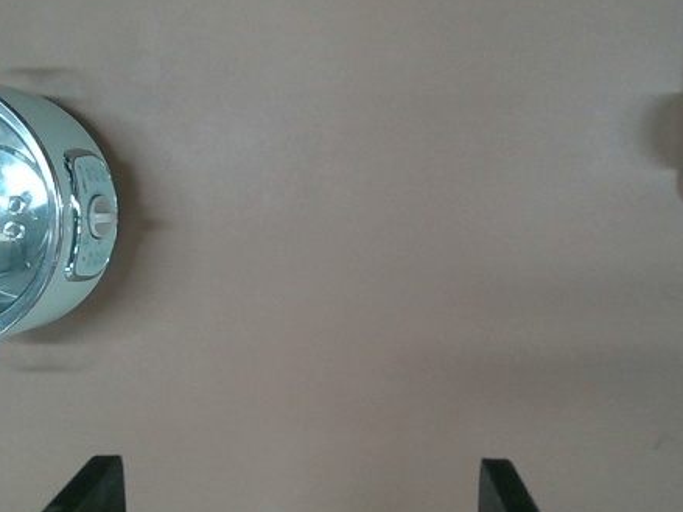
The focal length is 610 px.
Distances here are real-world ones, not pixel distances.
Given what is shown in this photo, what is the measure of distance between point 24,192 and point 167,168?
0.14 m

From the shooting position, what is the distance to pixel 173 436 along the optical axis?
2.182 feet

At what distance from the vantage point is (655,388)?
2.102ft

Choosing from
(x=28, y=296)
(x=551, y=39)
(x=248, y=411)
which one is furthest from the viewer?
(x=248, y=411)

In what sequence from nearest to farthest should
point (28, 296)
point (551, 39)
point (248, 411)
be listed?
point (28, 296) < point (551, 39) < point (248, 411)

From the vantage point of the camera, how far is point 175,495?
0.67 m

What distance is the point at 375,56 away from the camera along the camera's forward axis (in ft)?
2.03

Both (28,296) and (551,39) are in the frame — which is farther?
(551,39)

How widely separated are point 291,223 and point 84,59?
0.28 metres

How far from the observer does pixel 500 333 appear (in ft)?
2.10

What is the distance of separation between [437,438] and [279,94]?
0.40 m

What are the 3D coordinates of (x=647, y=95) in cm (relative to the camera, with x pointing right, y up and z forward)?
(31.2, 16.3, 61.3)

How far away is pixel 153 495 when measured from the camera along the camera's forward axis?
0.67 m

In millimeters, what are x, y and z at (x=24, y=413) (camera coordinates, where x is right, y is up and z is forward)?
(-356, -176, 669)

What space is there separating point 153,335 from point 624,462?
0.53 metres

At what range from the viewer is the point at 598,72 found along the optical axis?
0.61 meters

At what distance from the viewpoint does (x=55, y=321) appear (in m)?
0.66

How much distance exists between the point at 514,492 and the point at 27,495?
2.333 feet

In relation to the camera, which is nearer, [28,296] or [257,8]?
[28,296]

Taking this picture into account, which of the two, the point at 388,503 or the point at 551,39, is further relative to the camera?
the point at 388,503

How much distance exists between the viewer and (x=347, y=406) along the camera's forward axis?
655 mm

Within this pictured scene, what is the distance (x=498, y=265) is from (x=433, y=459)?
8.82 inches

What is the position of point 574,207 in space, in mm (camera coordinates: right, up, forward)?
(242, 50, 627)
